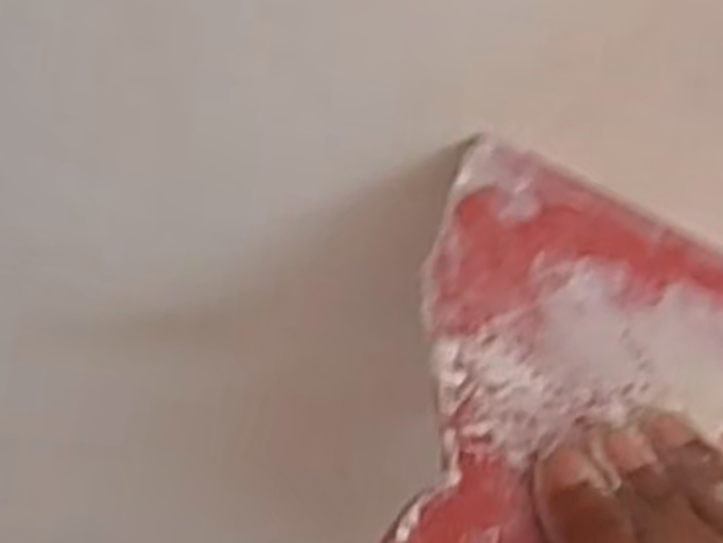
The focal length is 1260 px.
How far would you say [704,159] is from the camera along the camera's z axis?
0.309 meters

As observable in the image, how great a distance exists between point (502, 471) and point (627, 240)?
69 millimetres

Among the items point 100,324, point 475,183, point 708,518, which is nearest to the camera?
point 708,518

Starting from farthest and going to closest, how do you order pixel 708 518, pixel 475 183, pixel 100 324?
pixel 100 324, pixel 475 183, pixel 708 518

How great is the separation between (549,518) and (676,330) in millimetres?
66

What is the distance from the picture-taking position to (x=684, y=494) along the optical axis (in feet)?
0.931

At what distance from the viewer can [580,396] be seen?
11.95 inches

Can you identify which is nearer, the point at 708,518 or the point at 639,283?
the point at 708,518

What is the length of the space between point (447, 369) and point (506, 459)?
0.024 metres

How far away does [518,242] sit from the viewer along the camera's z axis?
30.7 centimetres

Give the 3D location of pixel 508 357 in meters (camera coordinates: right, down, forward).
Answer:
(0.035, 0.020, 0.301)

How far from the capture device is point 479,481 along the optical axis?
28.6 cm

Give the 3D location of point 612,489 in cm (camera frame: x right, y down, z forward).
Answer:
(5.6, 4.8, 28.3)

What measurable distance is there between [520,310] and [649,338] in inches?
1.41

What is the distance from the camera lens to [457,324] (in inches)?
11.75

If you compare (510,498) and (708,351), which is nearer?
(510,498)

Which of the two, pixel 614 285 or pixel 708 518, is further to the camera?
pixel 614 285

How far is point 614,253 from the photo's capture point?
1.032 feet

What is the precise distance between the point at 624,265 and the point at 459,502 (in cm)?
7.6

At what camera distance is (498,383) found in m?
0.297

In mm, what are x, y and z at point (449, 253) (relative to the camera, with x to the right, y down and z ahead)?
(21, -4, 302)

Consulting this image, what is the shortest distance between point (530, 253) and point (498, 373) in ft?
0.101

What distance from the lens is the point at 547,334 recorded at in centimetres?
30.6
